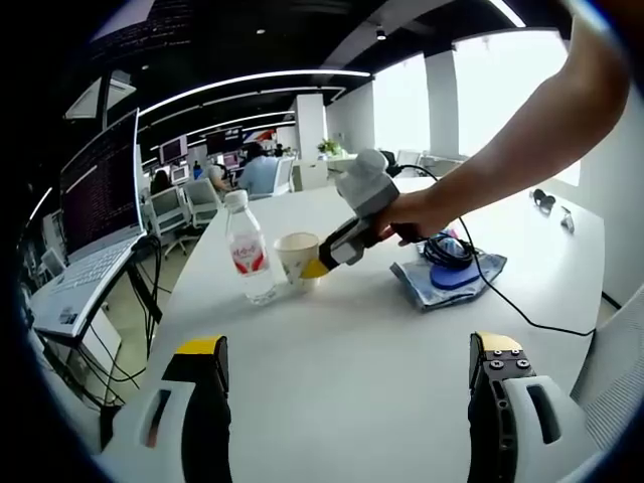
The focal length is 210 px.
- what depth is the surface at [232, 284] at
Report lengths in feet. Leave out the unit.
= 1.2
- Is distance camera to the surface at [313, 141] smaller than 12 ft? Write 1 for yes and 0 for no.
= 0
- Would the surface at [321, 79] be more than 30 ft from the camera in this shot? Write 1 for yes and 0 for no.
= 0
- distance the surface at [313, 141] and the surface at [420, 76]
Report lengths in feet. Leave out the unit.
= 10.8
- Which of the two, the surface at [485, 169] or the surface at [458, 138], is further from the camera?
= surface at [458, 138]
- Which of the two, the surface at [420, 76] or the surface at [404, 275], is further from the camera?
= surface at [420, 76]
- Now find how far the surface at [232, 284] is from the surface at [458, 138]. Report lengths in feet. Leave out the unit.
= 10.4
